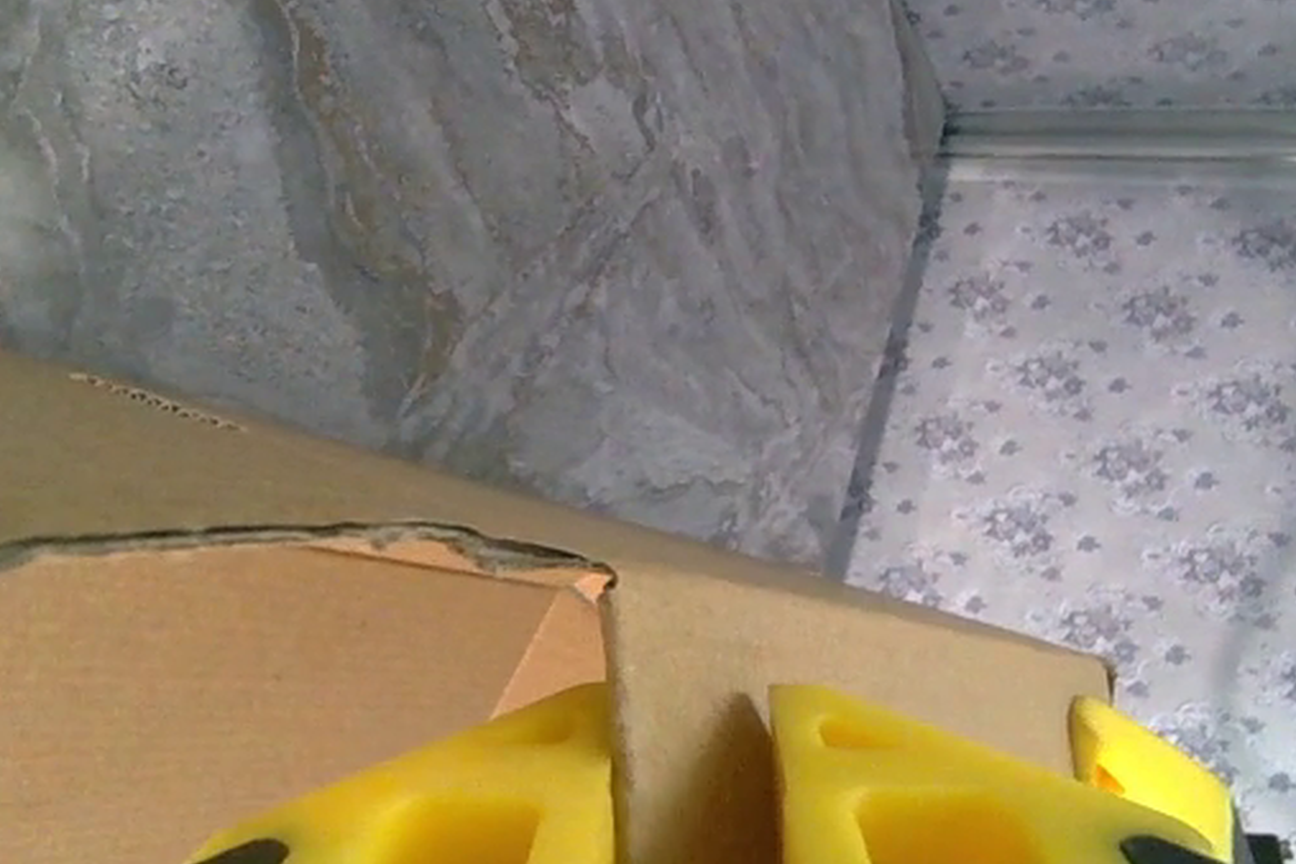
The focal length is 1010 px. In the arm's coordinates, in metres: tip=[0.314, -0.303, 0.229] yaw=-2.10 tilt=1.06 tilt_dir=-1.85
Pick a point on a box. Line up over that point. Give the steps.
Box: at (146, 614)
Going straight down, the gripper lands at: (693, 736)
Error right in the image ~ 0.048 m (as if seen from straight overhead; perspective puts the point's pixel left of the landing spot)
Error up in the image ~ -0.054 m (as if seen from straight overhead; perspective puts the point's pixel above the landing spot)
Image right, in the arm's axes = (cos(yaw), sin(yaw)) = (cos(-2.10), sin(-2.10)) = (-0.505, -0.863)
Image up, in the arm's axes = (-sin(yaw), cos(yaw)) = (0.863, -0.505)
Move = error right * image right + error up * image up = 0.048 * (-0.505, -0.863) + (-0.054) * (0.863, -0.505) = (-0.071, -0.014) m
Target = tip + move = (0.314, -0.303) + (-0.071, -0.014) = (0.243, -0.317) m
Length of the move = sqrt((-0.071)**2 + (-0.014)**2) = 0.072 m
Lined up to begin with (within 0.02 m)? 0.072 >= 0.02, so no
